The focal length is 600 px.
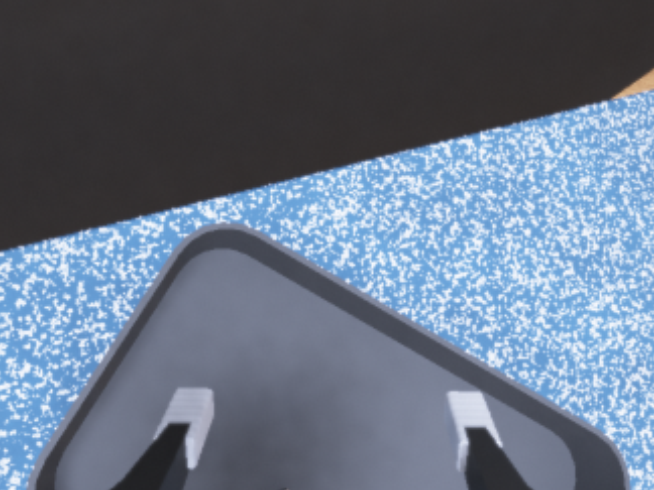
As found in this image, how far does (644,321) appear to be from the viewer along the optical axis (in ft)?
1.441

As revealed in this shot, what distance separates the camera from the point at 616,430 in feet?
1.353

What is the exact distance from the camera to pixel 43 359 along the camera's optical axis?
13.48 inches

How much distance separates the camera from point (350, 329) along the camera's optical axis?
384mm

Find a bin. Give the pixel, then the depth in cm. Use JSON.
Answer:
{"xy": [319, 436], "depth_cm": 36.3}

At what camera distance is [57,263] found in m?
0.357

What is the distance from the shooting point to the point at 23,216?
0.749 meters

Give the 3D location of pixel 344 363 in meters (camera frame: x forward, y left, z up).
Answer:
(0.377, -0.011, -0.076)

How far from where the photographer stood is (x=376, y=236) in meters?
0.407

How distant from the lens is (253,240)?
0.346 meters
